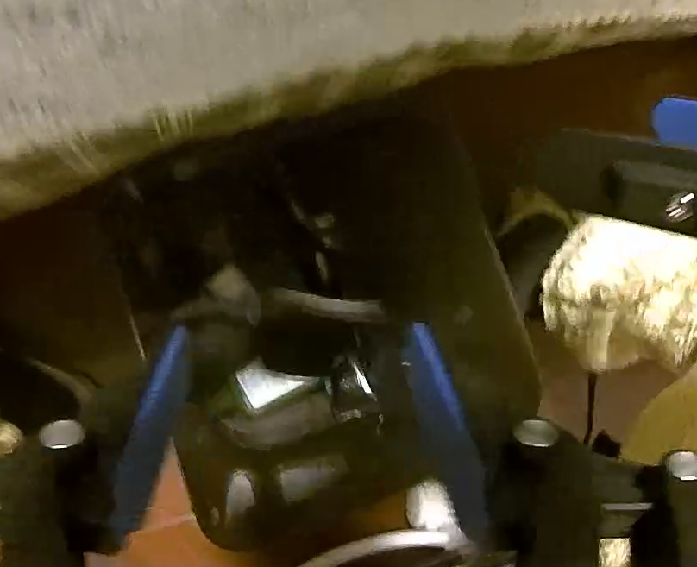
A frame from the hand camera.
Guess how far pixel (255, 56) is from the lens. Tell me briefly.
Close to 13.8 centimeters.
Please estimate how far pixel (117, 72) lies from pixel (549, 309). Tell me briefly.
Around 38.0 centimeters.
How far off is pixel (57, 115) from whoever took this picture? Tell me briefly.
Somewhere near 11.9 centimeters.
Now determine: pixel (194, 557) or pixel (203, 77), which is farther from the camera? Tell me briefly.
pixel (194, 557)
